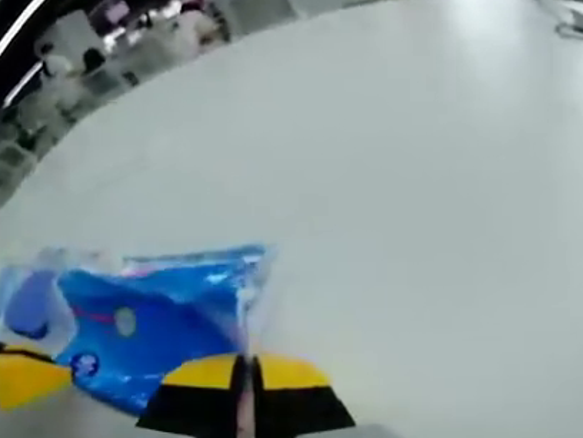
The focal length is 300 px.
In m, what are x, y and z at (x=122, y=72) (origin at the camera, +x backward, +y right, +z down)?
(-2.379, -1.602, -1.469)

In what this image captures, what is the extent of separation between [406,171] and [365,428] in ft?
0.55

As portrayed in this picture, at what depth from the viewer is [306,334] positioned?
13.8 cm

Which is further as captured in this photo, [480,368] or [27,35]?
[27,35]

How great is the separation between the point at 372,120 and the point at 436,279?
156 millimetres

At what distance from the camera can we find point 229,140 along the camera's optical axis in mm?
302

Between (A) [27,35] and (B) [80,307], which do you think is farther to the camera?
(A) [27,35]

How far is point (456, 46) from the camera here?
1.023ft

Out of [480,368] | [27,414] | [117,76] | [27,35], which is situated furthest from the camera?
[27,35]

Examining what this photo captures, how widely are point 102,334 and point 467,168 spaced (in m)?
0.25

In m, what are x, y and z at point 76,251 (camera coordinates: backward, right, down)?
(-0.232, -0.201, 0.031)

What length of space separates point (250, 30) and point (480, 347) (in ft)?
7.09

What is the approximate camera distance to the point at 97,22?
7.819ft

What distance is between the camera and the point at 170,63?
7.091 ft

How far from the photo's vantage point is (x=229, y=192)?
0.781 ft

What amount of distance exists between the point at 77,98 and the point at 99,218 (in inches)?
134.43

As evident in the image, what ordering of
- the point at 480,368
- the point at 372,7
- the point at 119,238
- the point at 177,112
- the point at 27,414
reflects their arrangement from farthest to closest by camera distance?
the point at 372,7 → the point at 177,112 → the point at 119,238 → the point at 27,414 → the point at 480,368

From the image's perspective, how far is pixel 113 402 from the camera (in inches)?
4.89

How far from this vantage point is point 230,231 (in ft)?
0.68

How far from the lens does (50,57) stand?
2.20m

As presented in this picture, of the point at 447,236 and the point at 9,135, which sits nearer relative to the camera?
the point at 447,236

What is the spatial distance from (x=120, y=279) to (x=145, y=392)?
0.205 feet

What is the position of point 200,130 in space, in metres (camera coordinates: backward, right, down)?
(-0.349, -0.109, -0.109)
